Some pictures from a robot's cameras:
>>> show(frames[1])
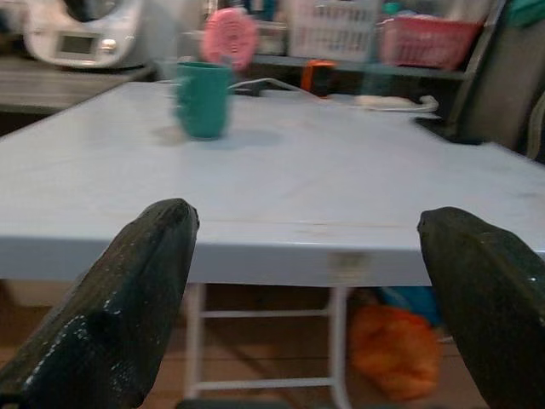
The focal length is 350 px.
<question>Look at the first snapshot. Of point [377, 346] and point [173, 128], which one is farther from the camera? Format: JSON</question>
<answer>{"value": "point [377, 346]"}</answer>
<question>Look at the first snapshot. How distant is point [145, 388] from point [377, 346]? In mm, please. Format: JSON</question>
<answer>{"value_mm": 970}</answer>
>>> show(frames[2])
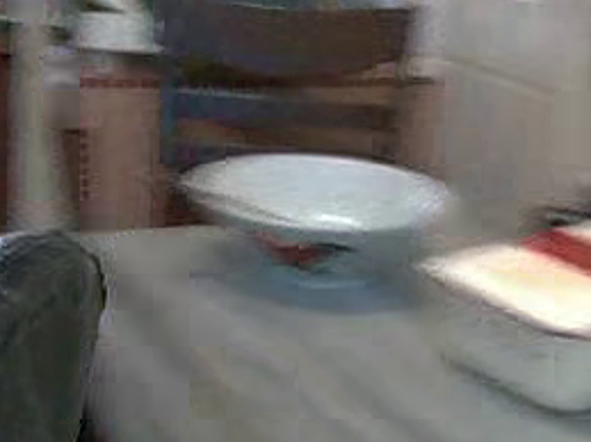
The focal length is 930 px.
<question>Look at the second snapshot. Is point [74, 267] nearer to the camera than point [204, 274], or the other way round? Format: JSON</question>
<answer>{"value": "point [74, 267]"}</answer>
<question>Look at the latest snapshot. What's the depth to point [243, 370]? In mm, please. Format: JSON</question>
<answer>{"value_mm": 472}</answer>
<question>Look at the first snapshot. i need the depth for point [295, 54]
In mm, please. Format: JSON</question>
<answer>{"value_mm": 909}</answer>
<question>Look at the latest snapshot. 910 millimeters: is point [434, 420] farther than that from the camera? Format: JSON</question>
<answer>{"value": false}</answer>
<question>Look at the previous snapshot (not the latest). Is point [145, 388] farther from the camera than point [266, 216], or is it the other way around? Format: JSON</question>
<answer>{"value": "point [266, 216]"}</answer>
